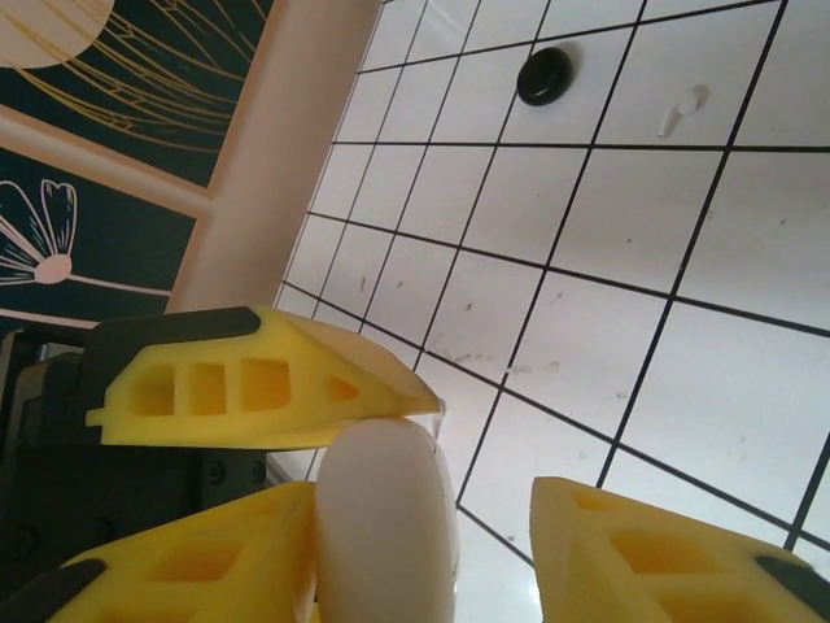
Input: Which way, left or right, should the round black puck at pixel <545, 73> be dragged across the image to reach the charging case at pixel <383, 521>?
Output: left
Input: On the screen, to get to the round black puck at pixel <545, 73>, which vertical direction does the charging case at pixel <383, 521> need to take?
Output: up
